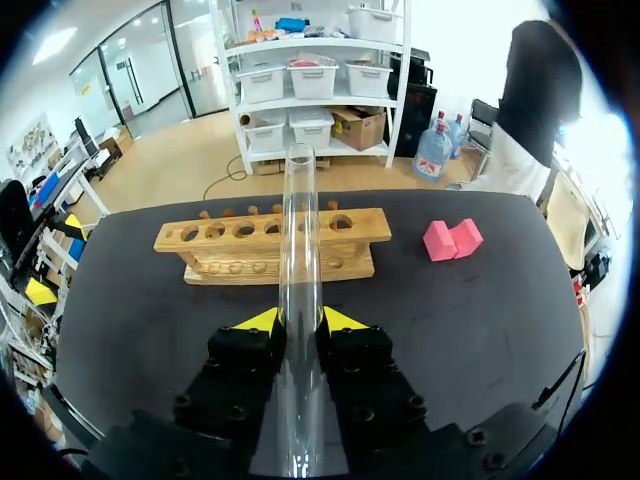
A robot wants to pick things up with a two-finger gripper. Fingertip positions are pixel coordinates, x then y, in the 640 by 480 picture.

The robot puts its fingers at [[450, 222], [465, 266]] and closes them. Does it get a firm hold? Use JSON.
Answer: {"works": true}

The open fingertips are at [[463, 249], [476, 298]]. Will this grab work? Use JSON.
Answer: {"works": false, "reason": "finger_hits_object"}

